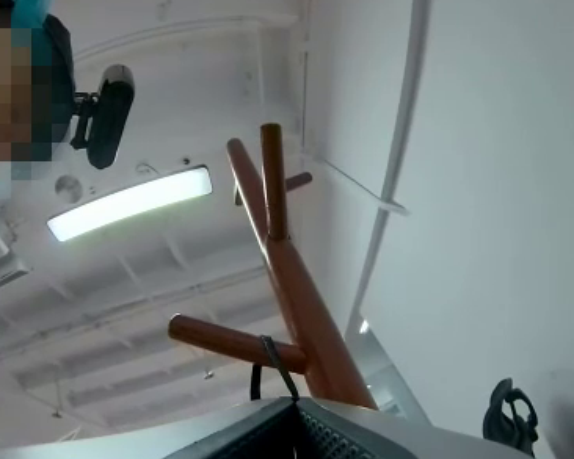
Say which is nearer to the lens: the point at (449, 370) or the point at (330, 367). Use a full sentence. Between the point at (449, 370) and the point at (330, 367), the one that comes first in depth is the point at (330, 367).
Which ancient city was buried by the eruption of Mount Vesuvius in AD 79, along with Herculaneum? Pompeii was buried by that eruption.
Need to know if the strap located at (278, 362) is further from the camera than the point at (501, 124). no
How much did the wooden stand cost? I can't tell its price from the photo.
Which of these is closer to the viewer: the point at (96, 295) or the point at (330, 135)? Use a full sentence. Looking at the point at (96, 295) and the point at (330, 135), the camera sits closer to the point at (330, 135).
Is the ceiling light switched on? Yes, the ceiling light is glowing brightly.
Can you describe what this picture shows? It is a view looking up at a brown wooden stand with peg-like arms, with white walls, a ceiling with a bright light panel, and a blurred-out face with a black device beside it at the upper left.
